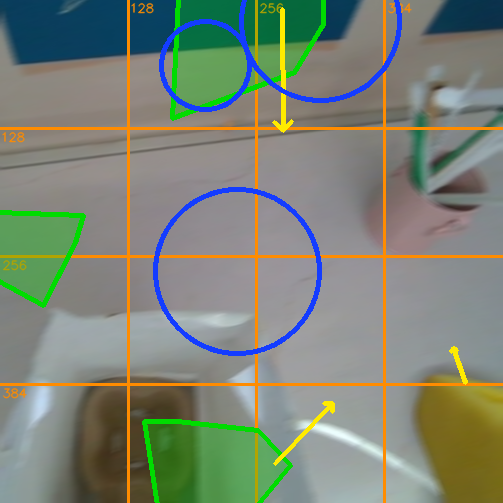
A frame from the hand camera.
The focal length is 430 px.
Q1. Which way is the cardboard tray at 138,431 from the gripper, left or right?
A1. left

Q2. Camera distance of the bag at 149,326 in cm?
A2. approximately 24.7 centimeters

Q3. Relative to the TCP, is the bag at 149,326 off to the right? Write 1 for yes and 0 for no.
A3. 0

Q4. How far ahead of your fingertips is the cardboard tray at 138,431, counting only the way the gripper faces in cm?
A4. approximately 24.1 centimeters

